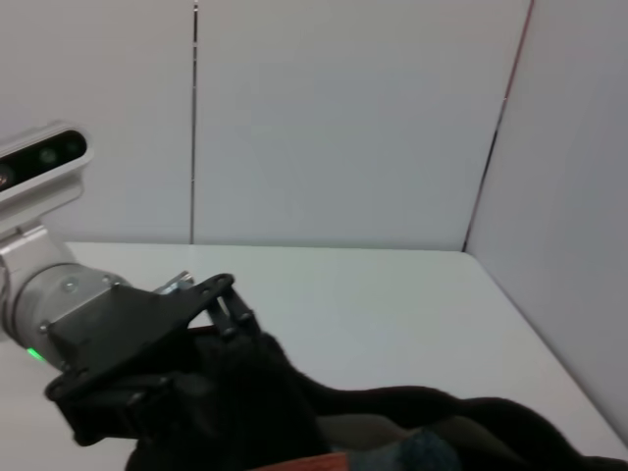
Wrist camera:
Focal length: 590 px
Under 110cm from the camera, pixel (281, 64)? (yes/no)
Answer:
Yes
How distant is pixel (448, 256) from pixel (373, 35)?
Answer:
32.6cm
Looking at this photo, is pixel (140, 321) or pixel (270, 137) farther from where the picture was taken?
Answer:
Pixel (270, 137)
